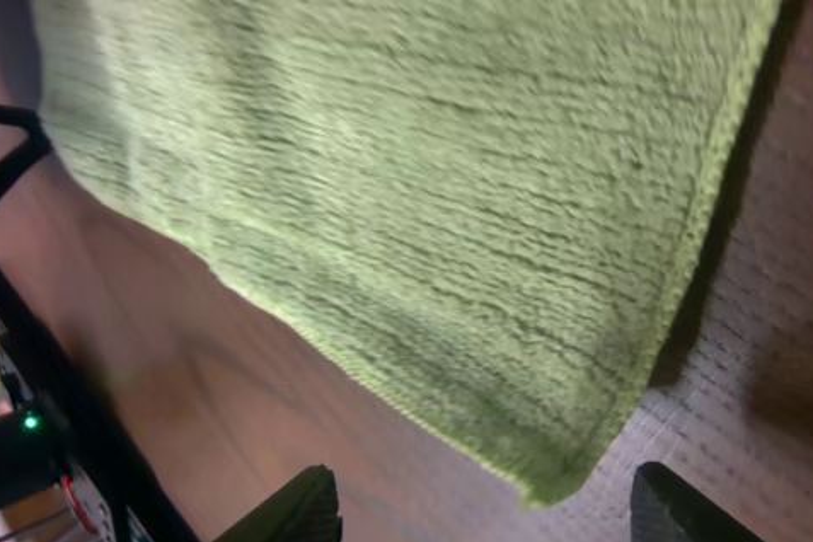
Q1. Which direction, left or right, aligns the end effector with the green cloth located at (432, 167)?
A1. left

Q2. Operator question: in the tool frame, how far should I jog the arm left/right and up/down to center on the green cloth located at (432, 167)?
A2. left: 1.1 centimetres, up: 4.6 centimetres

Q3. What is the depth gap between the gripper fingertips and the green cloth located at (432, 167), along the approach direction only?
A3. 5.9 centimetres

